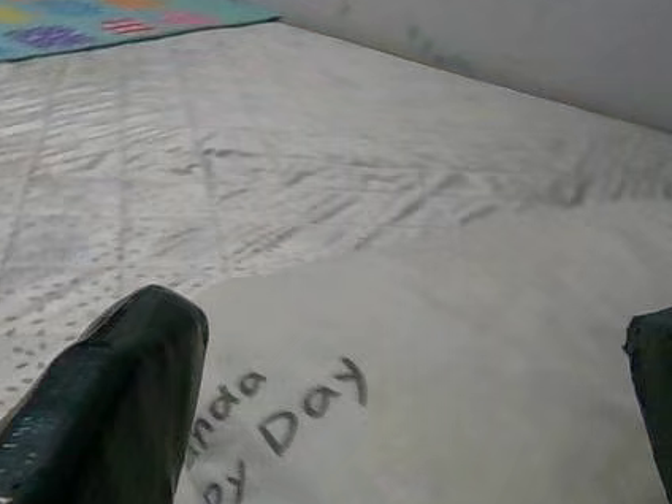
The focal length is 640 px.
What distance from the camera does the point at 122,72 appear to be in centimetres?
109.2

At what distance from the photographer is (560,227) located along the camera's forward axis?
16.96 inches

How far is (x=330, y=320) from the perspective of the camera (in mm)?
339

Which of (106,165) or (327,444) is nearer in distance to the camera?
(327,444)

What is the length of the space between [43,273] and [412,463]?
426mm

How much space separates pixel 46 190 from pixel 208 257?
0.207 meters

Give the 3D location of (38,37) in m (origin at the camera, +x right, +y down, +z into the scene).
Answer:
(-0.516, -0.372, 1.190)

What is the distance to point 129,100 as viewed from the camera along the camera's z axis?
0.979 meters

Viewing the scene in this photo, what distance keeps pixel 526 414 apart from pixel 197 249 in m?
0.433

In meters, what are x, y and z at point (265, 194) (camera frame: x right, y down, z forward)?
(-0.081, -0.066, 0.767)

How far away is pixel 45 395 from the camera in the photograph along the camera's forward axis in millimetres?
67

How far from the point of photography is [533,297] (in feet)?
1.111

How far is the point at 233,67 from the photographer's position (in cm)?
121.1

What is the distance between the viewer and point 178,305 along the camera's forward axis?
9.4cm

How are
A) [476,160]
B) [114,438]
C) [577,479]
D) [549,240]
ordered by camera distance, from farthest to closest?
[476,160] → [549,240] → [577,479] → [114,438]

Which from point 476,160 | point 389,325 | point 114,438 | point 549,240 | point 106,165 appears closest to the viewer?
point 114,438

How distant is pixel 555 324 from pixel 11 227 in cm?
52.0

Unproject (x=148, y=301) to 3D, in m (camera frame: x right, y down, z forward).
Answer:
(-0.026, 0.007, 0.092)

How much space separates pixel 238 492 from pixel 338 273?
144 millimetres

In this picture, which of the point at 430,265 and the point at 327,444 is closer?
the point at 327,444

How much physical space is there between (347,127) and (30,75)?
0.484 m

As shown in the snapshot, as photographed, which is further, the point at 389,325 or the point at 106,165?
the point at 106,165

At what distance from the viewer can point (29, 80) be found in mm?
1001
